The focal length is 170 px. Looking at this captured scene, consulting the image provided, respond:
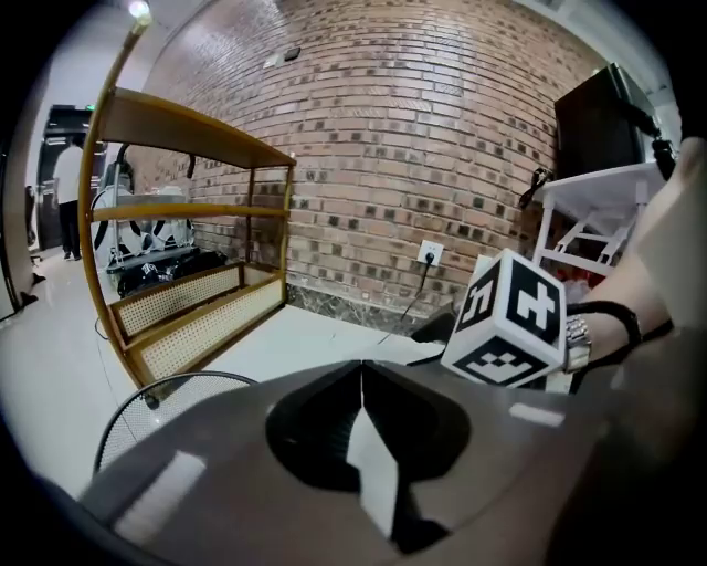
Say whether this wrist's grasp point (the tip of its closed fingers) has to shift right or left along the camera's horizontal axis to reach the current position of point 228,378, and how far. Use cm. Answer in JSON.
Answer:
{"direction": "left", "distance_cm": 16.0}

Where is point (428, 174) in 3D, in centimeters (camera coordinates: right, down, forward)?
(26.3, -40.1, 54.0)

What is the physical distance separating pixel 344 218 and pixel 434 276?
1.449ft

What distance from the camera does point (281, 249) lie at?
707 mm

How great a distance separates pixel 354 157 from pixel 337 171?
8.8 centimetres

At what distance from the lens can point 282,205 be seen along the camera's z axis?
698 millimetres

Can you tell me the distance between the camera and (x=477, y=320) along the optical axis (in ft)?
0.33

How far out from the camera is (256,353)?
489mm

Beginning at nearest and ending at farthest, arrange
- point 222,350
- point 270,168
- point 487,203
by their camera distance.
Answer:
point 222,350
point 487,203
point 270,168

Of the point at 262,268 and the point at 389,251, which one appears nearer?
the point at 389,251

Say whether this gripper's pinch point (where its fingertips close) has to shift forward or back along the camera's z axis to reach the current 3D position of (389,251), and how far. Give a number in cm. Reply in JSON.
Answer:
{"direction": "forward", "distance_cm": 55.0}

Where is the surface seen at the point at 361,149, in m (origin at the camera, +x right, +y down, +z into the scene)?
(0.015, -0.517, 0.561)

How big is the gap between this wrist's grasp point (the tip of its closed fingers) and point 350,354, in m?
0.52

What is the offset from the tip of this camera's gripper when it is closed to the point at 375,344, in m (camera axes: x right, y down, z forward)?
(0.062, 0.209, 0.549)

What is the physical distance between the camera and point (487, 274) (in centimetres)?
11.7

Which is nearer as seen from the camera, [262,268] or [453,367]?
[453,367]

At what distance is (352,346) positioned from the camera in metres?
0.63

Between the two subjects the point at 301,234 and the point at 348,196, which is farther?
the point at 301,234

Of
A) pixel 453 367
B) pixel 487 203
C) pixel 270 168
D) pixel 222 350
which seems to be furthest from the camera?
pixel 270 168

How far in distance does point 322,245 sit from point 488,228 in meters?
0.69

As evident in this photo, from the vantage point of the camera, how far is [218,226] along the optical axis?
0.82 m

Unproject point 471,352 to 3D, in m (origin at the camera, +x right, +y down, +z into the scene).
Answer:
(0.076, 0.048, 0.094)

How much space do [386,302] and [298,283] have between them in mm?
423

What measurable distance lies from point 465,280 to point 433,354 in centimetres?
34.1

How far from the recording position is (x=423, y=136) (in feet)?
1.63

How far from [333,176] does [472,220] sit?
0.58 m

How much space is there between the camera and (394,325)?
0.73 meters
